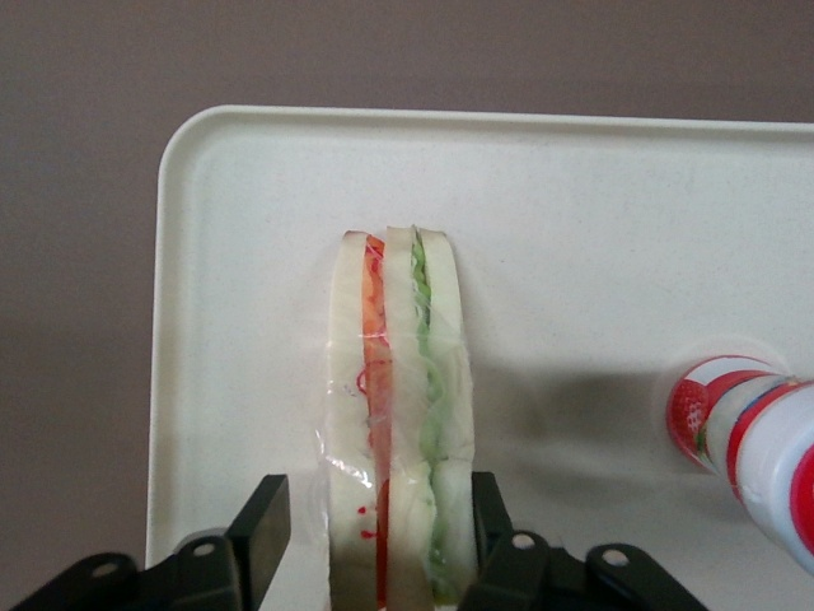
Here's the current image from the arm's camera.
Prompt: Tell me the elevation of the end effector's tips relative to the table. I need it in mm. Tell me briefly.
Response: The fingertips are 65 millimetres off the table.

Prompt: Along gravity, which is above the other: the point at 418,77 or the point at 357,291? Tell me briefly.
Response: The one that's higher is the point at 357,291.

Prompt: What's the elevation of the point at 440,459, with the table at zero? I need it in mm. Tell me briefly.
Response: The point at 440,459 is 93 millimetres above the table.

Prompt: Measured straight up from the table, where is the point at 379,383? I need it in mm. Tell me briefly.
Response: Measured up from the table, the point at 379,383 is at 87 millimetres.

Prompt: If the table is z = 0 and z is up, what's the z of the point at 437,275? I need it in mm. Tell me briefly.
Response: The point at 437,275 is 58 millimetres above the table.

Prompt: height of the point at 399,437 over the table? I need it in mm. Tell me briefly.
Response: Measured up from the table, the point at 399,437 is at 94 millimetres.

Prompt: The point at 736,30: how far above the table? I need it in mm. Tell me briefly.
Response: Relative to the table, the height of the point at 736,30 is 0 millimetres.

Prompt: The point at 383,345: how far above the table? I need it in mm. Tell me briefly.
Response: Relative to the table, the height of the point at 383,345 is 80 millimetres.

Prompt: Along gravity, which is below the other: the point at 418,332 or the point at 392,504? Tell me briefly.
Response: Of the point at 418,332 and the point at 392,504, the point at 418,332 is lower.

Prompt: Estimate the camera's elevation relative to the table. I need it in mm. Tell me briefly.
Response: The camera is 221 millimetres above the table.

